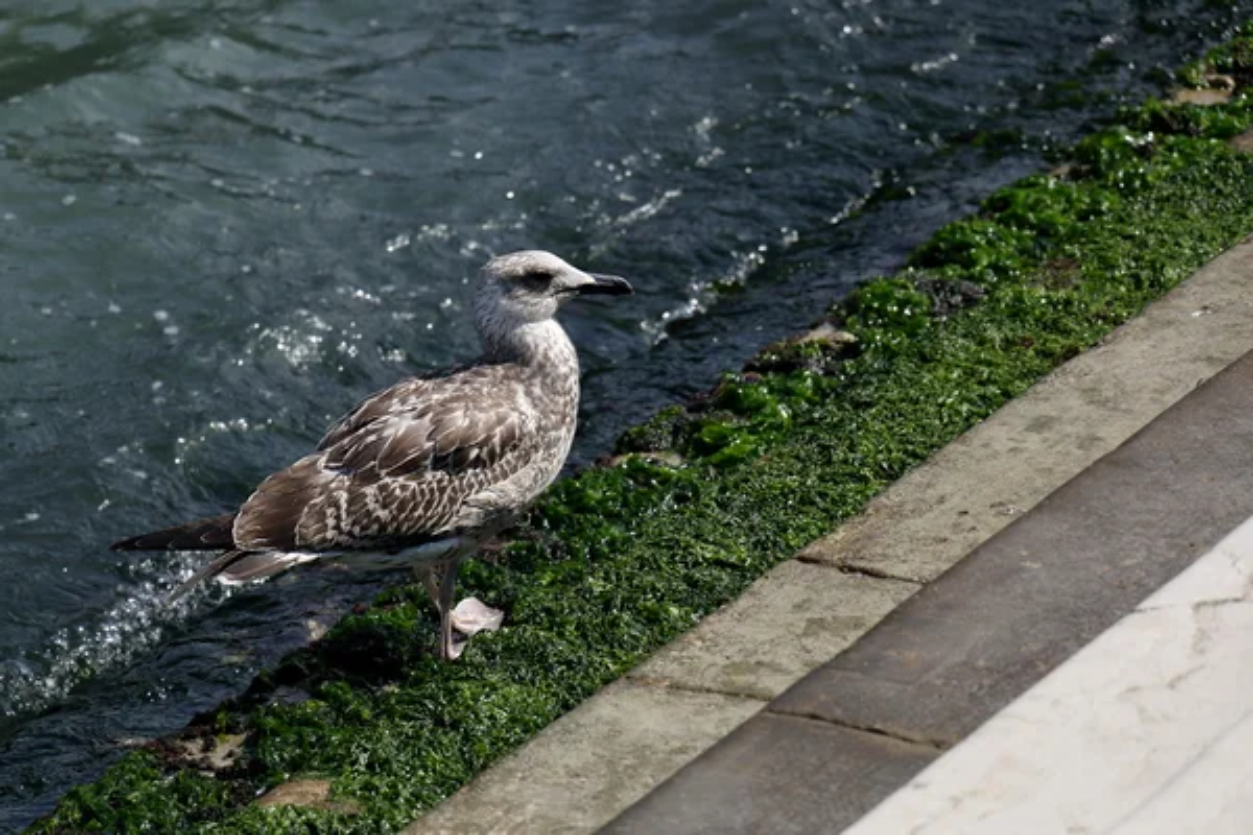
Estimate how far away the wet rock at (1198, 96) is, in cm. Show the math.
Opposite edges: (1172, 97), (1230, 97)
Actual size ≈ 31.4 cm
Apparent size = 1230 − 1172 = 58 px
Focal length ≈ 1990 px
Distance from the camera = focal length × actual size / apparent size = 1990 × 31.4 / 58 = 1077.3 cm
